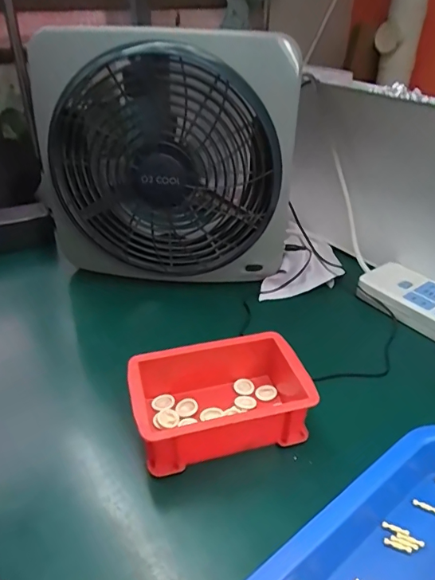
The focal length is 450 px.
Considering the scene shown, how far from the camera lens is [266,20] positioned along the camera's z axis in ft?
6.688

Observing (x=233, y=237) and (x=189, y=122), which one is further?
(x=233, y=237)

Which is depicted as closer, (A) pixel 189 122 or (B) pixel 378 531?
(B) pixel 378 531

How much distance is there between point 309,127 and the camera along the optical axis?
2.038ft

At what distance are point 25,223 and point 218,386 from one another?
0.427 metres

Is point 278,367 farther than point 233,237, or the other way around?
point 233,237

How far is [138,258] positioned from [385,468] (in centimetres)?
40.1

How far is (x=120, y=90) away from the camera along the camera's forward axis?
505mm

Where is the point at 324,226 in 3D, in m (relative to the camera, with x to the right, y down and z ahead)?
(0.165, -0.097, 0.688)

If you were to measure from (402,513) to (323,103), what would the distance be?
0.500 m

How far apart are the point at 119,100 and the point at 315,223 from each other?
33.3 cm

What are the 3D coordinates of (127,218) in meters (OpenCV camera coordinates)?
(-0.113, -0.090, 0.563)

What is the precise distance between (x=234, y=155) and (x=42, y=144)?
233mm

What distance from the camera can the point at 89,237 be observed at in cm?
60.5

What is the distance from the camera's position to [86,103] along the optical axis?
1.687 feet

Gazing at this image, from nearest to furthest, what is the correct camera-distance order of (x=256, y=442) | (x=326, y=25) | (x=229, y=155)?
1. (x=256, y=442)
2. (x=229, y=155)
3. (x=326, y=25)

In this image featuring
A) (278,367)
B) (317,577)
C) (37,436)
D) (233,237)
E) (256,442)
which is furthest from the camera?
(37,436)

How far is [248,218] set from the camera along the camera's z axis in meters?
0.551

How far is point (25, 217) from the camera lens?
2.237ft

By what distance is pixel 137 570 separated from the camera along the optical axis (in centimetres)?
30.3

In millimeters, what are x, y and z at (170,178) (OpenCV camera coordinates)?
(-54, -128, 517)

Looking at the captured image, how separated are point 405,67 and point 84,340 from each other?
7.368 ft

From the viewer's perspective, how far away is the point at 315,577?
0.298m
